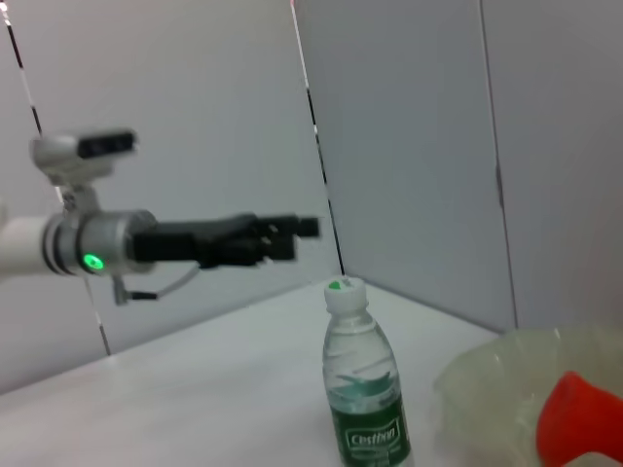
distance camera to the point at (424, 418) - 569 mm
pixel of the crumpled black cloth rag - not in frame
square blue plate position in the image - not in this picture
